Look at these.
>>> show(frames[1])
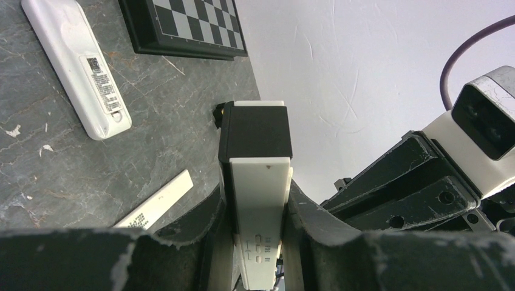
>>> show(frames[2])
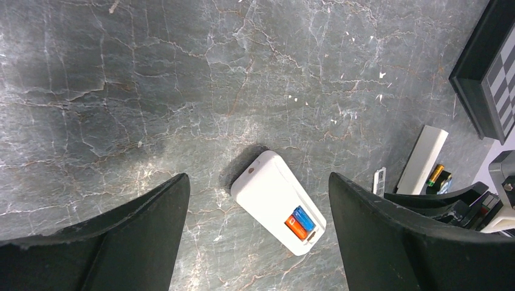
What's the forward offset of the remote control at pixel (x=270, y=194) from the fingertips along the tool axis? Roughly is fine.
21 millimeters.
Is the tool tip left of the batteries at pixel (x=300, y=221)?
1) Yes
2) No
1) Yes
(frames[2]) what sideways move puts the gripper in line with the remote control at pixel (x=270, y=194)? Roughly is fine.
Right by 9 millimeters.
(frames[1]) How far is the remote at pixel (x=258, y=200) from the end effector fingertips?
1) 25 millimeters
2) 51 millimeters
2) 51 millimeters
